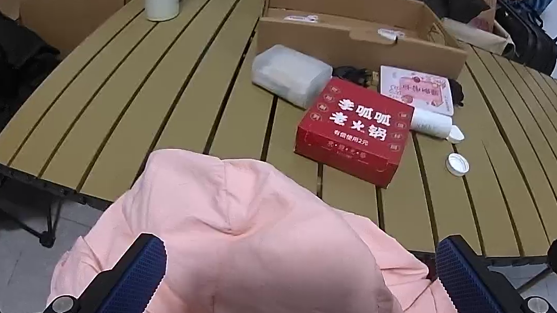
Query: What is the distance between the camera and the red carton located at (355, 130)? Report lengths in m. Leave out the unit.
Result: 0.316
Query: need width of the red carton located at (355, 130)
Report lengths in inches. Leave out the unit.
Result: 4.1
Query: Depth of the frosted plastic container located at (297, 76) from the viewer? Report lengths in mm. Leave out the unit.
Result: 367
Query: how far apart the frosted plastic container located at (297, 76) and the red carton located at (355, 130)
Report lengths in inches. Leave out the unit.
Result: 4.0
